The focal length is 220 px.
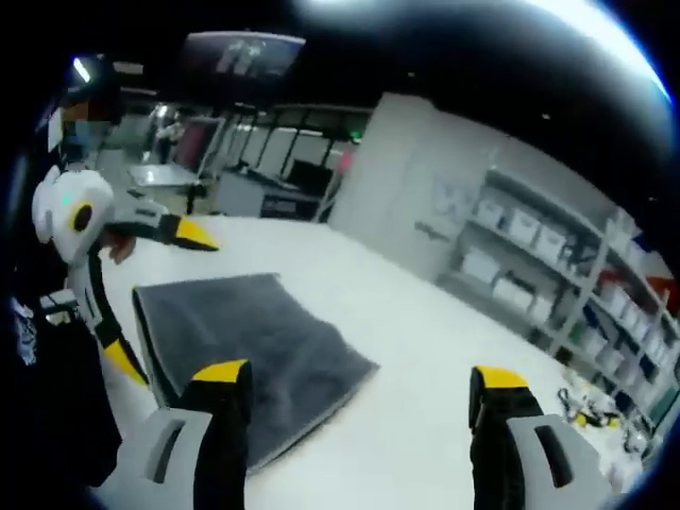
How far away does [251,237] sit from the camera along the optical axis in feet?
2.39

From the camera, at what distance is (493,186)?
2.15 m

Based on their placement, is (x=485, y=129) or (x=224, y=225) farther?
(x=485, y=129)

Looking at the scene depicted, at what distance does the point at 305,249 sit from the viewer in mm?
842

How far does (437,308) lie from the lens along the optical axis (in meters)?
0.80

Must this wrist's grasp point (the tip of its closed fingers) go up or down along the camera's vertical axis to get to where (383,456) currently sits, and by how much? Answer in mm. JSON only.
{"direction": "down", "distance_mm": 199}

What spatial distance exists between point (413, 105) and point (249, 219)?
2781mm

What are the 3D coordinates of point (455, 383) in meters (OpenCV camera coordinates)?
(0.226, 0.261, 0.416)

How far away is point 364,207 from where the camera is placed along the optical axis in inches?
114.37

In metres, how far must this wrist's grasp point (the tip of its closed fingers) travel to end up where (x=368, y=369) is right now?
0.25

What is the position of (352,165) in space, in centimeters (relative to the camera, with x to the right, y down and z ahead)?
(-1.8, -138.2, 288.6)

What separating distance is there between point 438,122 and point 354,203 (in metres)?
1.64

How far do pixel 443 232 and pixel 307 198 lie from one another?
1.77 m

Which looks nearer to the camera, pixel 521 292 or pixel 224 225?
pixel 224 225

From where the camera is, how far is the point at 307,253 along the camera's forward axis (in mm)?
803

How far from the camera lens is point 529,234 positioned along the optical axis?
156.4 centimetres

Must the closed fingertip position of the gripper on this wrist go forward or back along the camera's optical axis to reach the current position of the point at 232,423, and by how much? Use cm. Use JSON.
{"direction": "back", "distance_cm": 6.9}

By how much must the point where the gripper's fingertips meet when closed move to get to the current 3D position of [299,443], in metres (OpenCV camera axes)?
(-0.077, 0.159, 0.075)

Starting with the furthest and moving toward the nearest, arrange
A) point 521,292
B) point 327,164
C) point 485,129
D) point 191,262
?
1. point 327,164
2. point 485,129
3. point 521,292
4. point 191,262

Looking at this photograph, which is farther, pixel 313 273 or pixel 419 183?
pixel 419 183

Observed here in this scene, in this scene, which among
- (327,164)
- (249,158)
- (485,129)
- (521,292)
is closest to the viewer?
(521,292)

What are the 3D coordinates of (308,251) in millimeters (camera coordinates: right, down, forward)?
(-168, -54, 835)

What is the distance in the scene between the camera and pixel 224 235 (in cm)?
65.8

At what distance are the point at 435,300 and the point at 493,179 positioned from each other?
1943 millimetres

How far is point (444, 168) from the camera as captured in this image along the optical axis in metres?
2.48

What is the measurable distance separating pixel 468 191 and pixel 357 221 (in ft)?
4.90

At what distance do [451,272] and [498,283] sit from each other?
0.56 m
